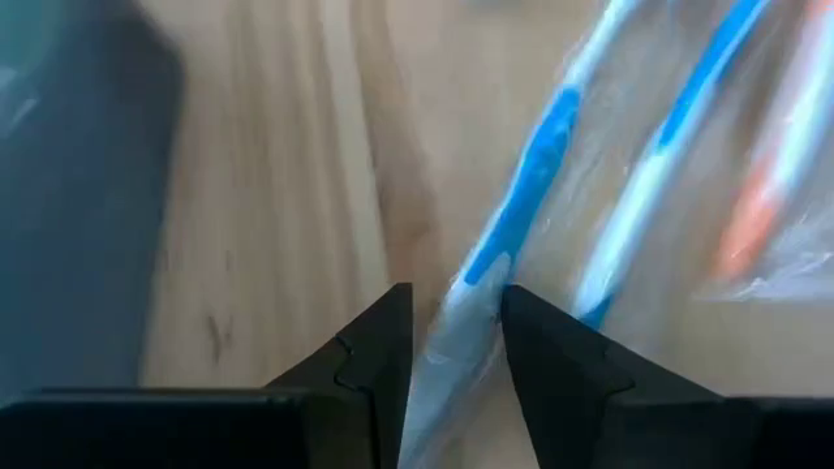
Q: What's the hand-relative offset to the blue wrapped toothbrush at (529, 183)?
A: Right: 2.1 centimetres, then up: 2.9 centimetres, then forward: 2.1 centimetres
